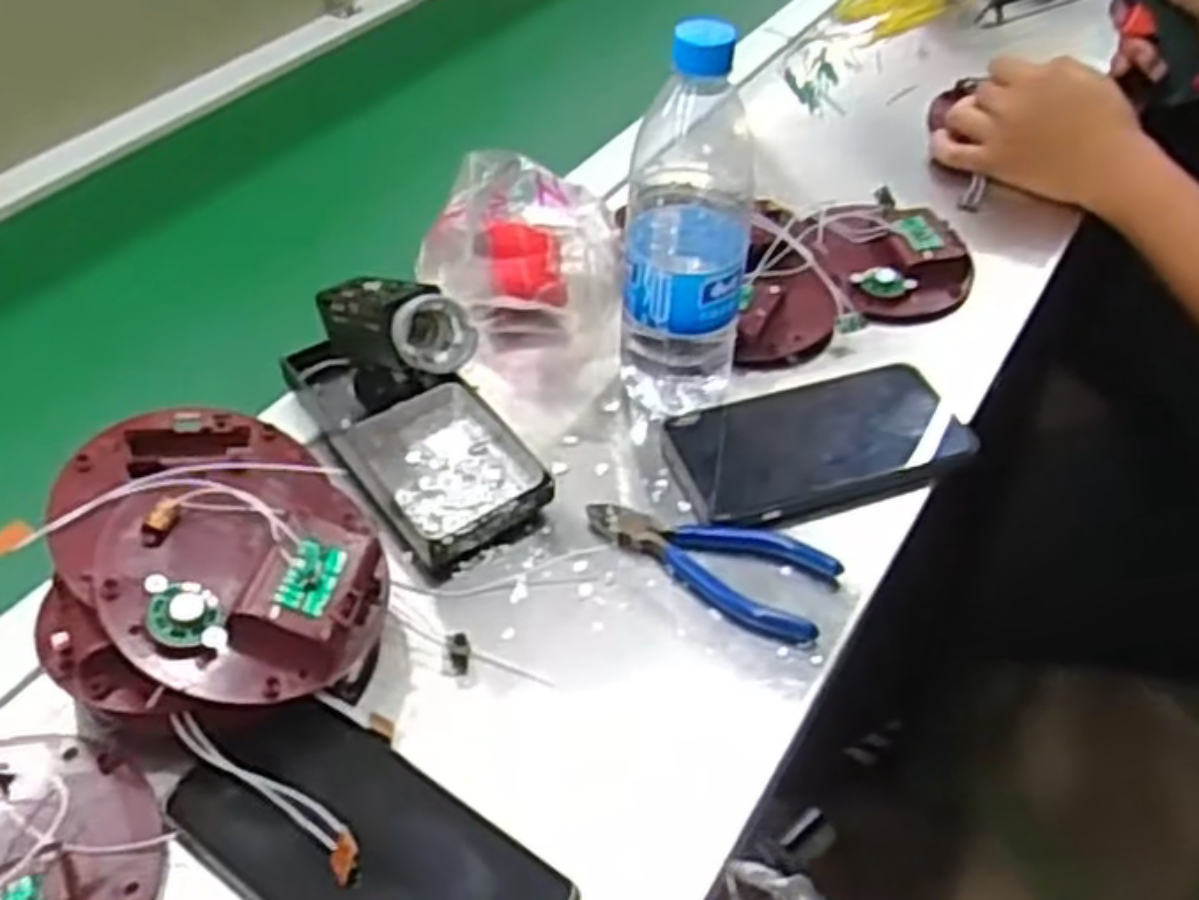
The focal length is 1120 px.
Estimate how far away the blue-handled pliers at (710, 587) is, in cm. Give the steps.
Edge pixels: (587, 508), (817, 638)
True size across the view ≈ 13.4 cm
Size in the image = √((817 − 587)² + (638 − 508)²) = 264 px
Depth = focal length × true size ÷ size in the image = 1120 × 13.4 ÷ 264 = 56.8 cm
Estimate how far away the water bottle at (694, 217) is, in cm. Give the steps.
Edge pixels: (705, 16), (669, 417)
True size across the view ≈ 21.6 cm
Size in the image = √((705 − 669)² + (417 − 16)²) = 403 px
Depth = focal length × true size ÷ size in the image = 1120 × 21.6 ÷ 403 = 60.0 cm
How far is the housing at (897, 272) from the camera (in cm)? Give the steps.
Edge pixels: (814, 258), (972, 258)
True size across the view ≈ 10.6 cm
Size in the image = 972 − 814 = 158 px
Depth = focal length × true size ÷ size in the image = 1120 × 10.6 ÷ 158 = 75.1 cm
